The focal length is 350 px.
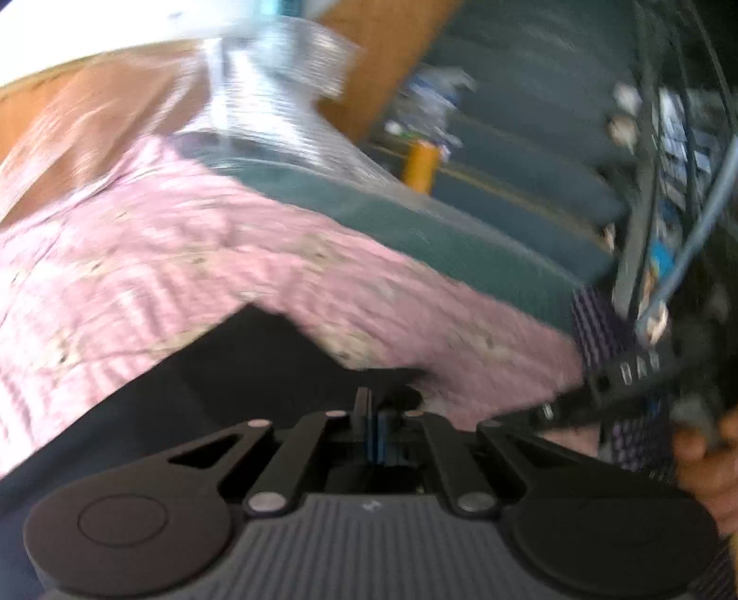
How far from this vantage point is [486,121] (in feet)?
4.392

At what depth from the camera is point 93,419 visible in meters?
0.209

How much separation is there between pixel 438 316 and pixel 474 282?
0.095m

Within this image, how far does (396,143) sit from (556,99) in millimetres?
747

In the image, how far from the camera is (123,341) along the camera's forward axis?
0.283 metres

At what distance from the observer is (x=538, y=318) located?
38.3 centimetres

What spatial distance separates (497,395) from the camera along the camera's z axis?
0.285 m

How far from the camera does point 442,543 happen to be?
0.149ft

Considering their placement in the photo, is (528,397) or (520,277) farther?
(520,277)

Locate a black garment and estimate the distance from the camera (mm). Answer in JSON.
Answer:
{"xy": [191, 398], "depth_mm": 247}

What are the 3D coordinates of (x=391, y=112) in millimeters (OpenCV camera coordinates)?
(85, -732, 1223)

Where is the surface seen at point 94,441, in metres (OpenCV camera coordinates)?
(-0.220, 0.110, 0.196)

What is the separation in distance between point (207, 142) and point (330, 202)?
28.8cm

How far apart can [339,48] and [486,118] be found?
37.78 inches

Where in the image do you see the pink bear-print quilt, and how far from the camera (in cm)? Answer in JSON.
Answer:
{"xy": [135, 261], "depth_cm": 37.5}

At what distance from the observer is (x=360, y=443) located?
95 millimetres

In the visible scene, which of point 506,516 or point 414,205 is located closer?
point 506,516

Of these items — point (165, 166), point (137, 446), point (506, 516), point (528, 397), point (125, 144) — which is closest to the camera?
point (506, 516)

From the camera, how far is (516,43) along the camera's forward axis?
1129 millimetres
